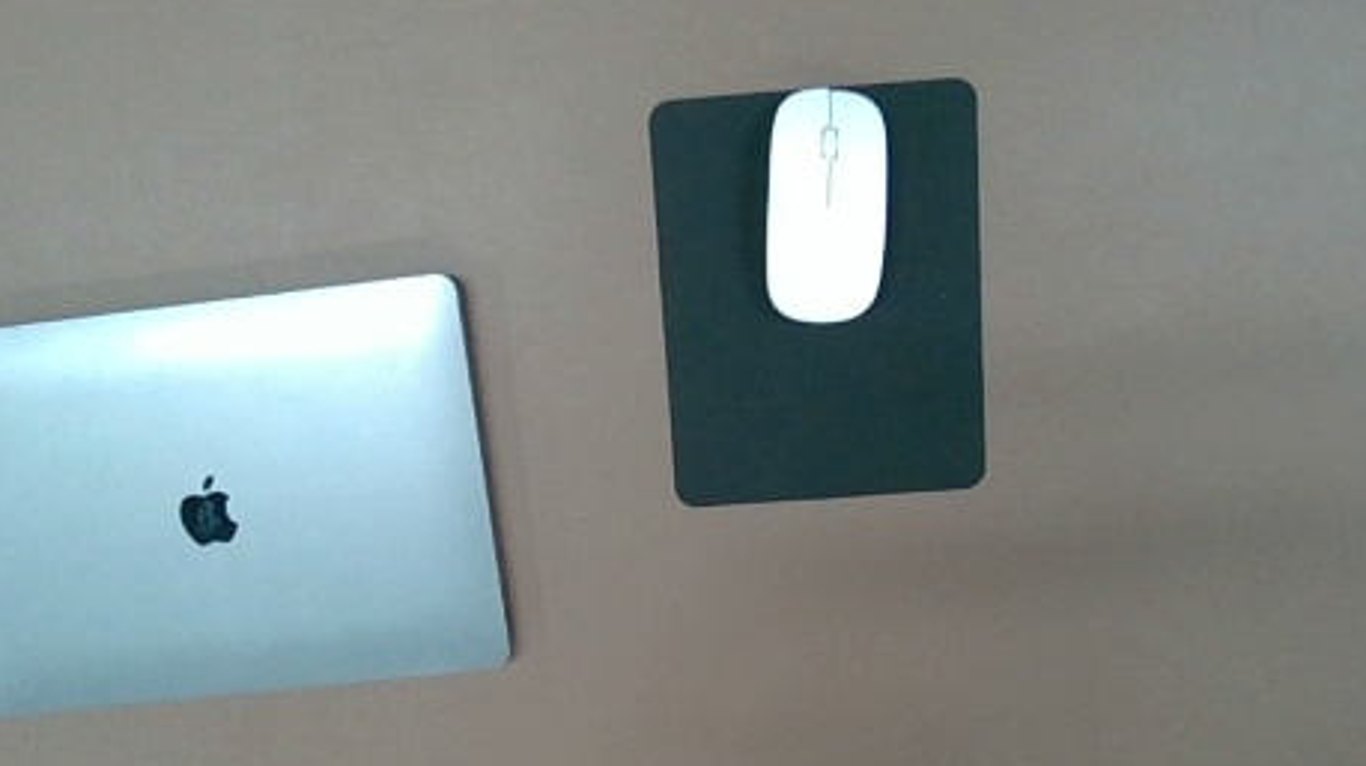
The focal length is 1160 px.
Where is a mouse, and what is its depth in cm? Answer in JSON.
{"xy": [827, 132], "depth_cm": 55.9}
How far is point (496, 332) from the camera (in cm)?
60.6
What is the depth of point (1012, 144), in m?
0.583
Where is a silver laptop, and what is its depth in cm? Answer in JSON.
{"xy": [192, 502], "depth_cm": 62.0}
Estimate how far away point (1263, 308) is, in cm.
59.7
